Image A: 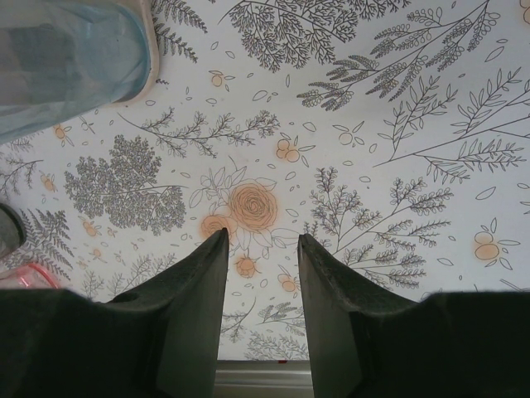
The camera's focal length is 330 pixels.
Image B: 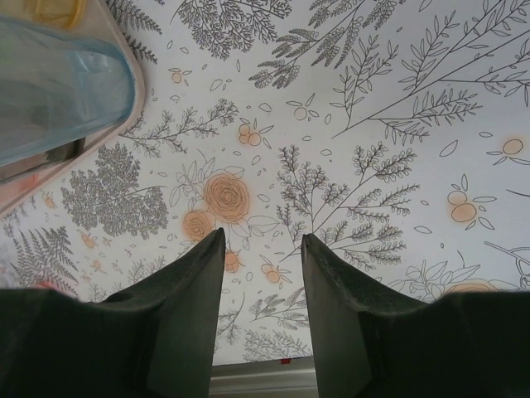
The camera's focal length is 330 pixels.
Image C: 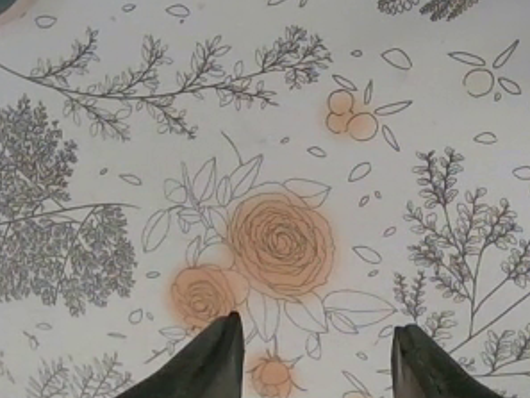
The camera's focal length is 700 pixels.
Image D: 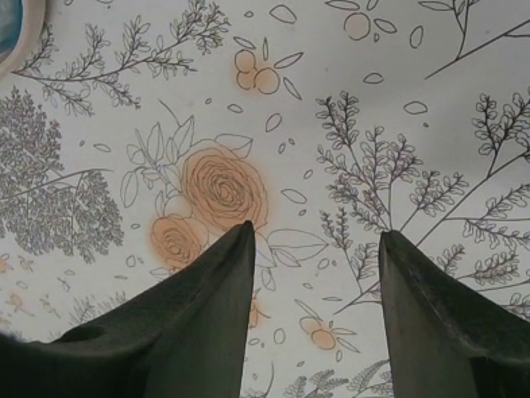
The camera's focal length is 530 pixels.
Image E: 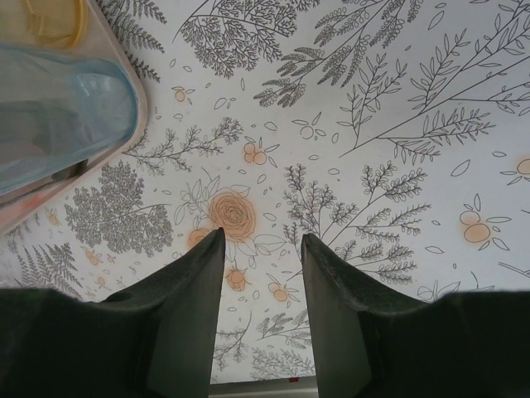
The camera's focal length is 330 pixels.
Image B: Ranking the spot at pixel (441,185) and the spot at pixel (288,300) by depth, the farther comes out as the spot at pixel (288,300).
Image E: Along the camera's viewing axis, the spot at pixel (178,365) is 7.2 centimeters out.
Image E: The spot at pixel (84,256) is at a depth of 33.2 centimeters.
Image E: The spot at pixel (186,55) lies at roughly 21.4 centimeters from the camera.
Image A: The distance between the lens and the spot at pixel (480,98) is 17.4 centimeters.
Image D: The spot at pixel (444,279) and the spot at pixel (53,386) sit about 7.6 centimeters from each other.
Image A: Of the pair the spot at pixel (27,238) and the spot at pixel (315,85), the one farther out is the spot at pixel (27,238).
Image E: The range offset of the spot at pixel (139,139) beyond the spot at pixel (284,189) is 3.3 centimeters.
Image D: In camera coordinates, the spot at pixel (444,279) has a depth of 10.3 centimeters.
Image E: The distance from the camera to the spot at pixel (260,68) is 19.9 centimeters.
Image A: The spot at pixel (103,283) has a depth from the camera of 34.2 centimeters.
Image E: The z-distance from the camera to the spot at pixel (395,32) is 16.6 centimeters.
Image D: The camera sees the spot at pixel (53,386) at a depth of 4.8 centimeters.
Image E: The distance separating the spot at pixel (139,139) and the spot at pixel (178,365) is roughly 21.4 centimeters.
